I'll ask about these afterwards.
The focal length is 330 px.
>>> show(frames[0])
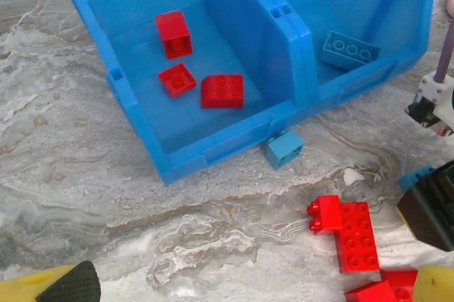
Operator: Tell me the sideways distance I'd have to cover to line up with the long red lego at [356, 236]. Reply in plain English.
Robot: About 9.6 cm to the right.
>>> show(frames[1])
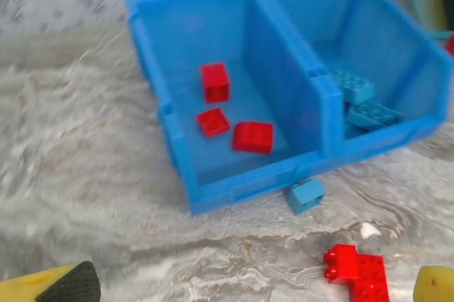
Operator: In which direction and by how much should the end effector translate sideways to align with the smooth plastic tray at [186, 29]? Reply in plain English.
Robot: 8.2 cm to the left, approximately.
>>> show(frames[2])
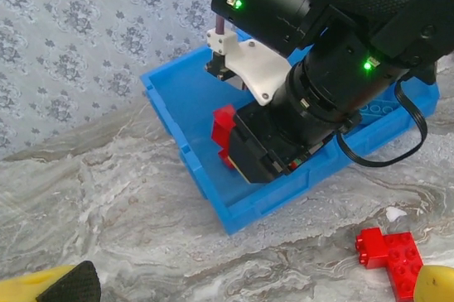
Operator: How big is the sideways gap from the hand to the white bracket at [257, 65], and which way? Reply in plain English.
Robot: Probably 0.4 cm to the right.
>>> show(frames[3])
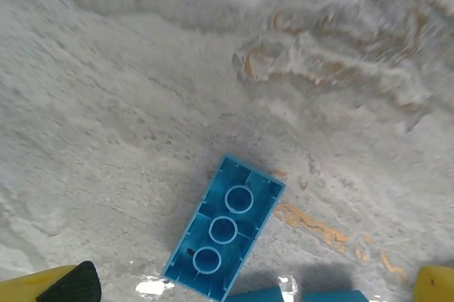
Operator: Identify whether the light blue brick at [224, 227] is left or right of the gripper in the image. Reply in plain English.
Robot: Left, that's it.
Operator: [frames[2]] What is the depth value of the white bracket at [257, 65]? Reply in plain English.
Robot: Maybe 28.3 cm.
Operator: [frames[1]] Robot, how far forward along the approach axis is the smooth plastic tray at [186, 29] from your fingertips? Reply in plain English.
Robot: Around 36.5 cm forward.
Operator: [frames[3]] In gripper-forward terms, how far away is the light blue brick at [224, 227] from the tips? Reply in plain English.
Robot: Something like 5.8 cm.
